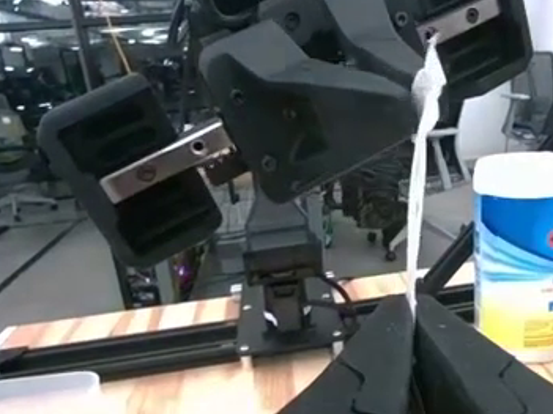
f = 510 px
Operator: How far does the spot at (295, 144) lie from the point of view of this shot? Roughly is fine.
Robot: 16 cm.
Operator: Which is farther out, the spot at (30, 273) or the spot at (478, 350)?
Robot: The spot at (30, 273).
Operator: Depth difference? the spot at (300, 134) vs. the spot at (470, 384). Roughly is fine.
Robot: 9 cm.
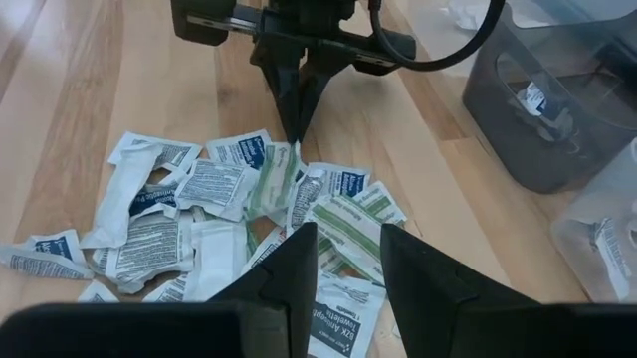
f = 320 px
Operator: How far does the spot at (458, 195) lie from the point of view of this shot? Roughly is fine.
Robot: 24 cm.
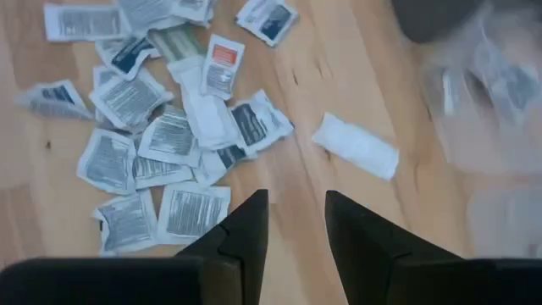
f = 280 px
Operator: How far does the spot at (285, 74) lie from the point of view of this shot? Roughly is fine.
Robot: 26 cm.
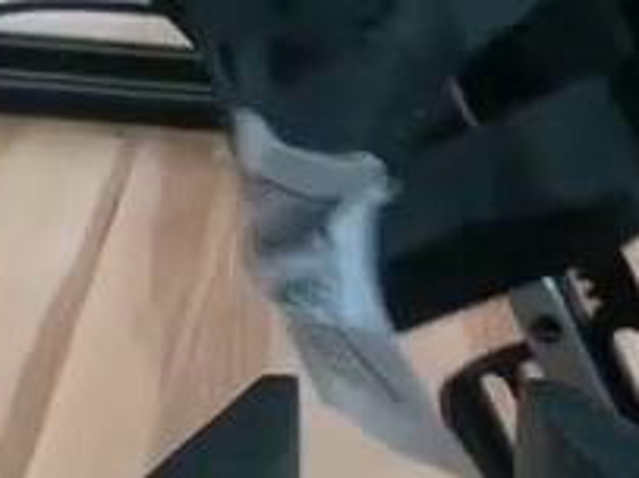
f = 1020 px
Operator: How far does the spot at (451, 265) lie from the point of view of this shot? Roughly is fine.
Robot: 17 cm.
